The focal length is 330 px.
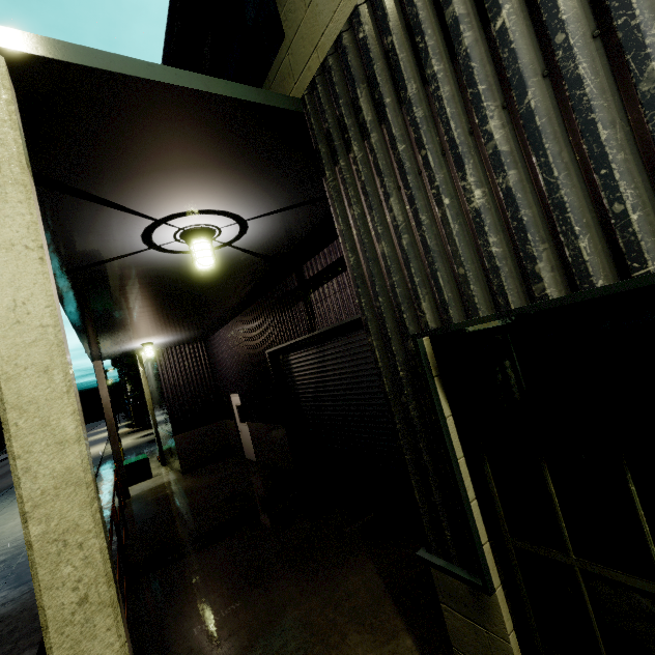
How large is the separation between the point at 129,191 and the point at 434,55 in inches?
103

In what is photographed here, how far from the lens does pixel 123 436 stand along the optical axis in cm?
4016

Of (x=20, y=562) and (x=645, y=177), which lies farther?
(x=20, y=562)

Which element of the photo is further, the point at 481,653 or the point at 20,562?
the point at 20,562

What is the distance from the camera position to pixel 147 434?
3503 cm

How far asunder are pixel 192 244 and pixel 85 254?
121 cm

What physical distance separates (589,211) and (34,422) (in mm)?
2388

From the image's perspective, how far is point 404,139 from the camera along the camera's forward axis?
6.09 feet

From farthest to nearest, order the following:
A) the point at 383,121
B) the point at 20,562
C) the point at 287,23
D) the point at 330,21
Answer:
1. the point at 20,562
2. the point at 287,23
3. the point at 330,21
4. the point at 383,121

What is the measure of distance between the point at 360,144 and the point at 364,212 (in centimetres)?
42

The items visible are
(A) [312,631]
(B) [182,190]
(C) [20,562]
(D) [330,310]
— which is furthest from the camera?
(C) [20,562]

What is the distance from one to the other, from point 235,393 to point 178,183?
31.6 ft

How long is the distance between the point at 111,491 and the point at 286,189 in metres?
16.7

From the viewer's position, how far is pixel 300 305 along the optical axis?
23.3 ft

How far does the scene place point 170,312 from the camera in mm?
7606

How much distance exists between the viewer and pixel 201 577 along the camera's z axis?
5497 millimetres

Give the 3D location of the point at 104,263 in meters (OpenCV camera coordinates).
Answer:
(-2.84, -0.81, 4.20)

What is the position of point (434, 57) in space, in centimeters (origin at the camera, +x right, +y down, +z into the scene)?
(53, -133, 163)

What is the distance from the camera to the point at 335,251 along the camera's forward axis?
19.0 ft

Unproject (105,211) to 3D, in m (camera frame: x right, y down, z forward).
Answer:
(-2.10, -1.09, 3.12)

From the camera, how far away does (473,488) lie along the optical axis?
1965 millimetres

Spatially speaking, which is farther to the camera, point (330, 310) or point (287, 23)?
point (330, 310)

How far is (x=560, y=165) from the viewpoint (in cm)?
130
